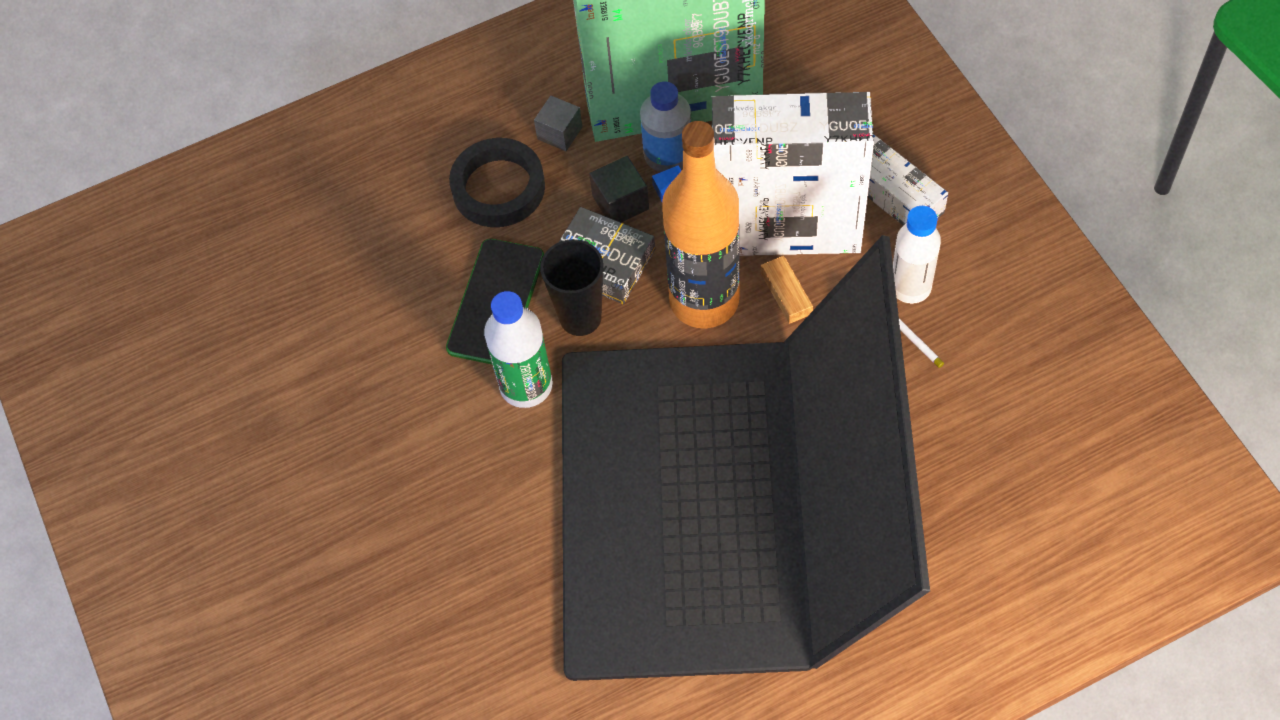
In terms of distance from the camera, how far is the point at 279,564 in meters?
1.701

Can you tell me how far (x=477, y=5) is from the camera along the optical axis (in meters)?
3.245

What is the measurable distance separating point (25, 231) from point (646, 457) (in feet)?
2.529

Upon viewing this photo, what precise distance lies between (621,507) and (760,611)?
177 mm

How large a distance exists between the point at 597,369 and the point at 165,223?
1.761 ft

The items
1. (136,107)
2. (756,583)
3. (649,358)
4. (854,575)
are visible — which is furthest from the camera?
(136,107)

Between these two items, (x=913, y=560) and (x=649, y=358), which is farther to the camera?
(x=649, y=358)

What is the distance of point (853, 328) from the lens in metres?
1.627

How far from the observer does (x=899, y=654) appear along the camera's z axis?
5.323 feet

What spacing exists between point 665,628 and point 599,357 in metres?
0.309

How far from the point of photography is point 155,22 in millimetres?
3267

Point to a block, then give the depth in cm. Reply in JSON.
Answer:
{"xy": [558, 123], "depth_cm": 189.5}

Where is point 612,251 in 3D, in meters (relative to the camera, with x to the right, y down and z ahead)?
(-0.030, -0.118, 1.822)

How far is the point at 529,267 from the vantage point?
1843 mm

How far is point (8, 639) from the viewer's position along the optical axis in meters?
2.680

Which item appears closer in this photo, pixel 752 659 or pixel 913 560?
pixel 913 560

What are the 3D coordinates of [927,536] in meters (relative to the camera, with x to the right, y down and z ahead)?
(0.287, 0.176, 1.678)

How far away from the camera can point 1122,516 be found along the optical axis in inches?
66.04
